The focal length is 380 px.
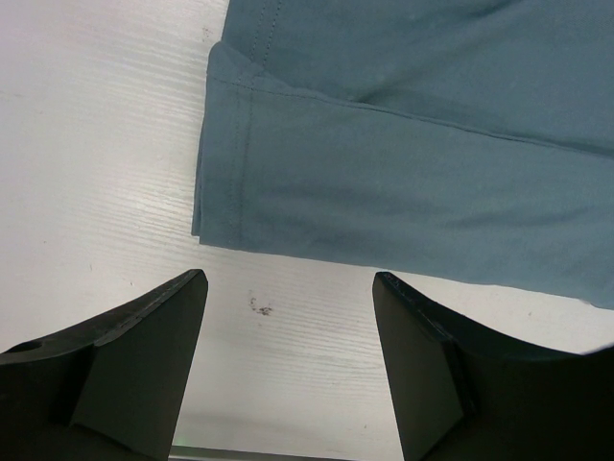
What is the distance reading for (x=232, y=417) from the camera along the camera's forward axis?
28.4cm

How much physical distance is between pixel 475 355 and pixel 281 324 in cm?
19.7

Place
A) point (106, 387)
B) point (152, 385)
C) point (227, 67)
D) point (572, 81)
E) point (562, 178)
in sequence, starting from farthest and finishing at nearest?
point (562, 178) → point (572, 81) → point (227, 67) → point (152, 385) → point (106, 387)

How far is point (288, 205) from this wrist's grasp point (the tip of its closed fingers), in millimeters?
77

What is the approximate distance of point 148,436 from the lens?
97 millimetres

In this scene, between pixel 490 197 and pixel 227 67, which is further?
pixel 490 197

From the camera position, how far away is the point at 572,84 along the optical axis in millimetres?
206

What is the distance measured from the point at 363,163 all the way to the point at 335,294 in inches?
3.45

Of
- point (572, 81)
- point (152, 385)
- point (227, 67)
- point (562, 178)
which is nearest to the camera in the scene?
point (152, 385)

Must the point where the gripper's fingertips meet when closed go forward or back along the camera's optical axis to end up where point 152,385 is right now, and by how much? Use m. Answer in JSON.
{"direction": "back", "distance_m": 0.050}

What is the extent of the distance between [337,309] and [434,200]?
0.311ft

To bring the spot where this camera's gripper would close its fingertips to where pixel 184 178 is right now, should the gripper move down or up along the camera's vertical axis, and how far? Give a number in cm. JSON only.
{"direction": "up", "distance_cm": 4.9}

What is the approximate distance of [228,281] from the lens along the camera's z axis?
0.773 ft

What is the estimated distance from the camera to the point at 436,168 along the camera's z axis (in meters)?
0.220

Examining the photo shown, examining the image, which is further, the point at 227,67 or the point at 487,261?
the point at 487,261

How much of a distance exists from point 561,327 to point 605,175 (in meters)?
0.120

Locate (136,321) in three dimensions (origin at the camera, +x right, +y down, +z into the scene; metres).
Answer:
(-0.041, 0.021, 0.092)

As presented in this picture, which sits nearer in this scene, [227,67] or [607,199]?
[227,67]

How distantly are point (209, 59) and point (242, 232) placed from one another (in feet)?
0.307

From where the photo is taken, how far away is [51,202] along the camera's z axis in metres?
0.203

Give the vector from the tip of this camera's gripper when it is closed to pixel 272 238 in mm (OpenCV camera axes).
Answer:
(-13, -16, 76)

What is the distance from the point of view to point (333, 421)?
0.977 feet

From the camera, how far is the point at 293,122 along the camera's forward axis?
19.9cm

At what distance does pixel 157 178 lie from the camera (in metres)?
0.204

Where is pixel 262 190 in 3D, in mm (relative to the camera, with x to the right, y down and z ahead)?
(-23, -26, 212)

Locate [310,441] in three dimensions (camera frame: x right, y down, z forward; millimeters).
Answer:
(6, 167, 304)

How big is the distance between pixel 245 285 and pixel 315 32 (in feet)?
0.488
